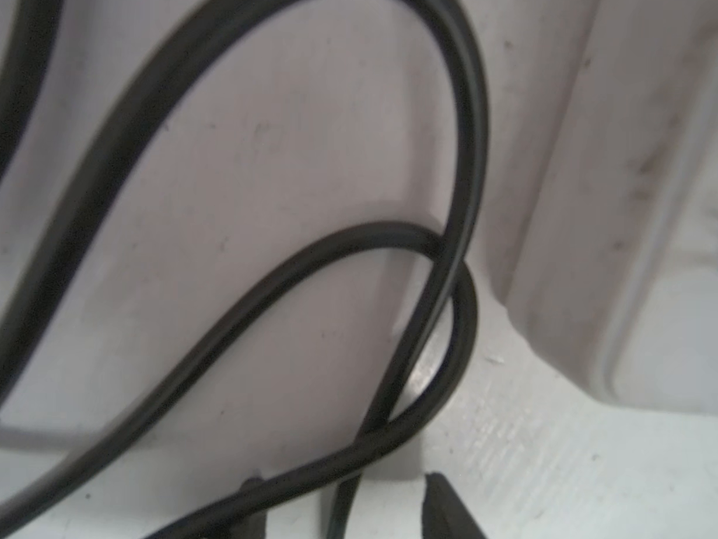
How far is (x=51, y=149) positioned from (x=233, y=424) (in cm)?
6.5

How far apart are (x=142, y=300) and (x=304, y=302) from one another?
0.110ft

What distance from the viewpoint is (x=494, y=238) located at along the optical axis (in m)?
0.086

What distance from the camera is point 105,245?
0.237 feet

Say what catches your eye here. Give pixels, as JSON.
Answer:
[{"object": "black cord", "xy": [467, 143]}]

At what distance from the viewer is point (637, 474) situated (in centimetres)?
11.6

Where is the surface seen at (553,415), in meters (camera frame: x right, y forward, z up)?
(0.049, 0.105, -0.035)

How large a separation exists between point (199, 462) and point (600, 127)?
0.107m

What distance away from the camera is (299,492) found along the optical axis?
0.288 ft

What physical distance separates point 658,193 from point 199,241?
0.077 m

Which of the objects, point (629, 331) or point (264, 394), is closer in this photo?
point (629, 331)

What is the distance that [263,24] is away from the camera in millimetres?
66

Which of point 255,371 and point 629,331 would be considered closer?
point 629,331

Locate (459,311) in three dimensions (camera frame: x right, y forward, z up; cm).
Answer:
(2.2, 9.0, -0.9)

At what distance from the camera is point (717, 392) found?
0.074 metres

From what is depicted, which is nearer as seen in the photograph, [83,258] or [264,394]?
[83,258]

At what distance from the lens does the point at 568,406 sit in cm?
10.5

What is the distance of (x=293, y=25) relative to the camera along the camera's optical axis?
0.220ft
